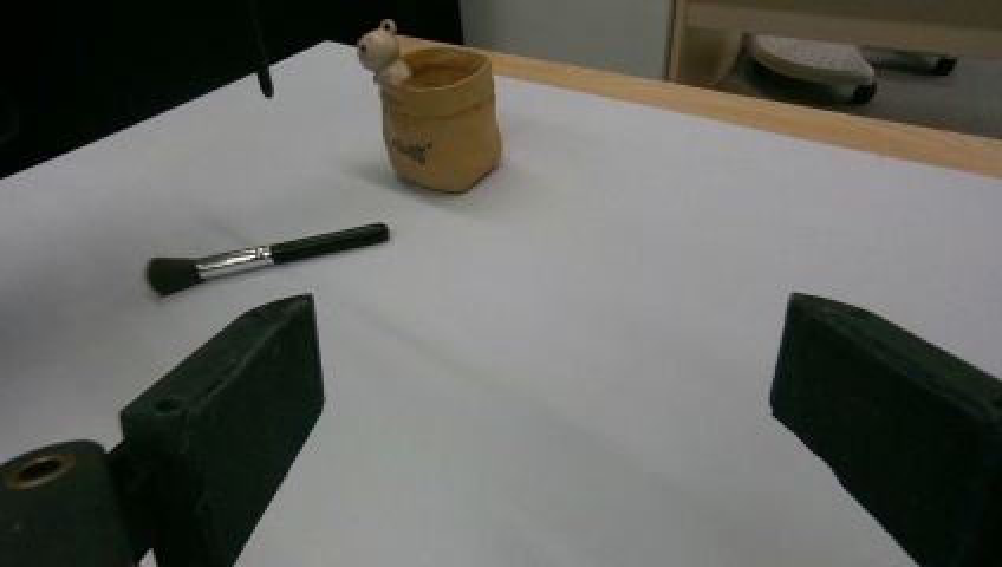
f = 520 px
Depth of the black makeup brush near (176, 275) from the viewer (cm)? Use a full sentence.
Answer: Seen from the camera, the black makeup brush near (176, 275) lies at a depth of 31.0 cm.
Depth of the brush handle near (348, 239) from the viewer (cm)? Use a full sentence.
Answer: Seen from the camera, the brush handle near (348, 239) lies at a depth of 32.4 cm.
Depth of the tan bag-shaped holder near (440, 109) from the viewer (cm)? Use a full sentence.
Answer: Seen from the camera, the tan bag-shaped holder near (440, 109) lies at a depth of 31.8 cm.
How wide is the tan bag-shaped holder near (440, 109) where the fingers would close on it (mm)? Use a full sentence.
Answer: The span of the tan bag-shaped holder near (440, 109) from edge to edge is 75 mm.
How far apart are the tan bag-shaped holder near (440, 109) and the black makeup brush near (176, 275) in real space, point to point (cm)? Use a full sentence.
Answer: The tan bag-shaped holder near (440, 109) and the black makeup brush near (176, 275) sit about 19.1 cm from each other.
